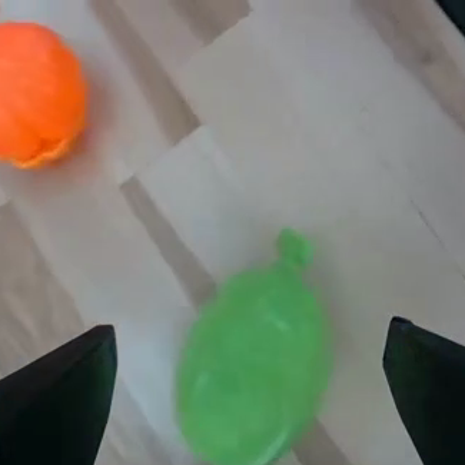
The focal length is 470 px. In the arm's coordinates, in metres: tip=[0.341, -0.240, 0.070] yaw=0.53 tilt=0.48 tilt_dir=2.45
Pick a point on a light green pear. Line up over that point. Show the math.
Light green pear: at (252, 364)
Where the gripper would land: (255, 335)
Error right in the picture ≈ -0.001 m
Error up in the picture ≈ -0.008 m
Picture right, in the arm's axes = (cos(yaw), sin(yaw)) = (cos(0.53), sin(0.53)) = (0.863, 0.506)
Picture up, in the arm's axes = (-sin(yaw), cos(yaw)) = (-0.506, 0.863)
Move = error right * picture right + error up * picture up = -0.001 * (0.863, 0.506) + (-0.008) * (-0.506, 0.863) = (0.003, -0.007) m
Target = tip + move = (0.341, -0.240) + (0.003, -0.007) = (0.344, -0.247) m
Length of the move = sqrt(0.003^2 + (-0.007)^2) = 0.008 m
Already lined up (within 0.02 m)? 0.008 < 0.02, so yes
